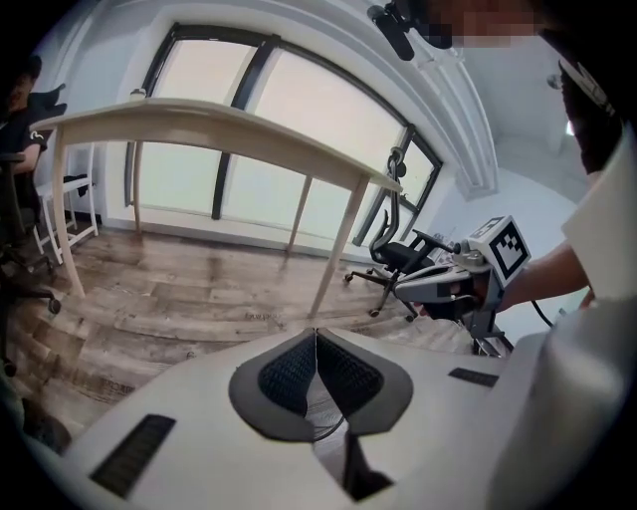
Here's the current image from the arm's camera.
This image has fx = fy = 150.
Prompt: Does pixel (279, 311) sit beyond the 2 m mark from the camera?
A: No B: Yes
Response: A

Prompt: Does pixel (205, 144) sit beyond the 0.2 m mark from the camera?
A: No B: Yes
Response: B

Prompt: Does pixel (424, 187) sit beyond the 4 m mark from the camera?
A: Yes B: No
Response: B

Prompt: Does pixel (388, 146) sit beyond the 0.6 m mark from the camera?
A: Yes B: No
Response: A

